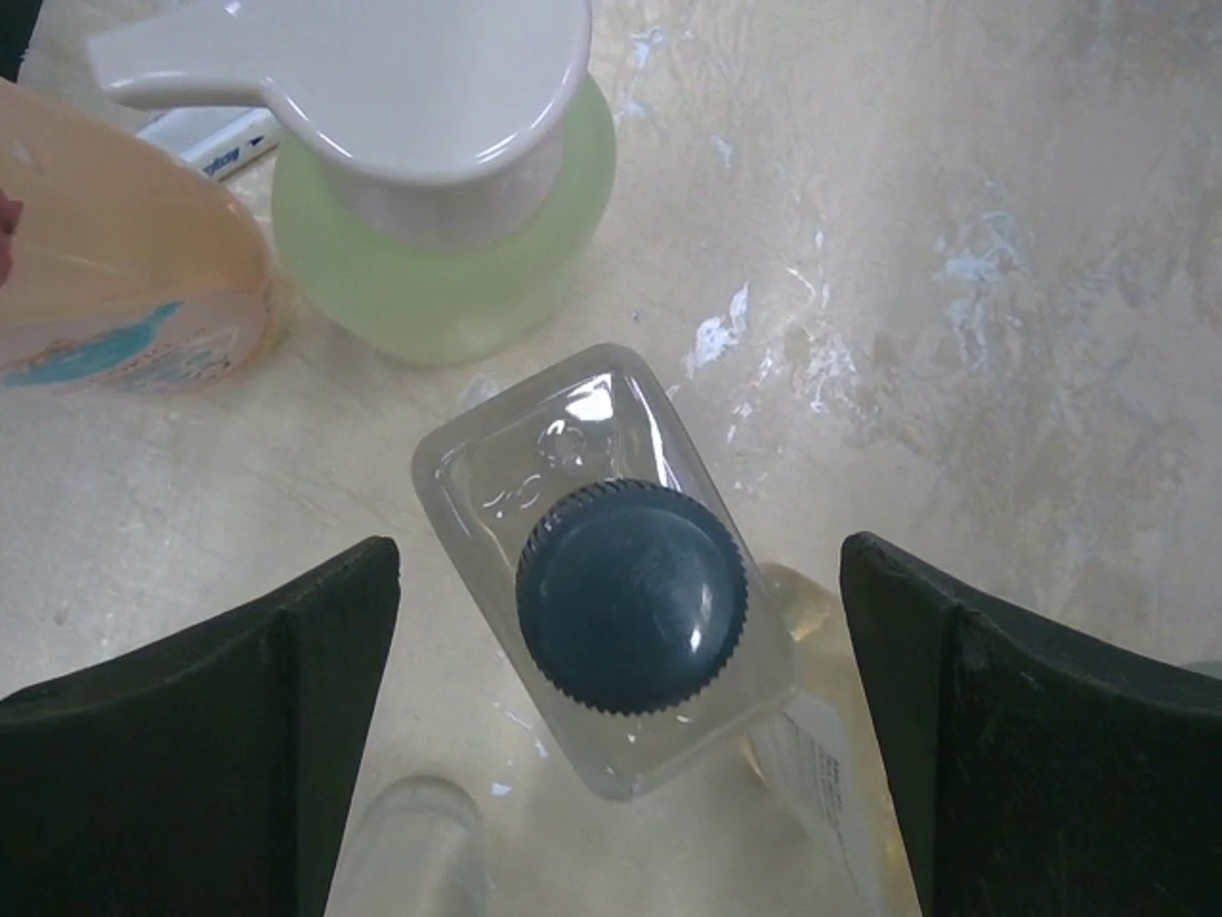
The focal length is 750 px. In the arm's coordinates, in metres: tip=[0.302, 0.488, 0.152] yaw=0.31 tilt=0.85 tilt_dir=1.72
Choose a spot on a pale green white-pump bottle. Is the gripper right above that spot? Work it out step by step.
Pale green white-pump bottle: pixel (447, 163)
Going straight down, the gripper lands at: (617, 548)
Error right in the image ≈ -0.030 m
Error up in the image ≈ 0.060 m
Image right, in the arm's axes = (cos(yaw), sin(yaw)) = (cos(0.31), sin(0.31)) = (0.952, 0.305)
Image up, in the arm's axes = (-sin(yaw), cos(yaw)) = (-0.305, 0.952)
Move = error right * image right + error up * image up = -0.030 * (0.952, 0.305) + 0.060 * (-0.305, 0.952) = (-0.047, 0.048) m
Goal = tip + move = (0.302, 0.488) + (-0.047, 0.048) = (0.255, 0.536) m
Distance to move = sqrt((-0.047)^2 + 0.048^2) = 0.067 m
Lined up (within 0.02 m)? 0.067 >= 0.02, so no
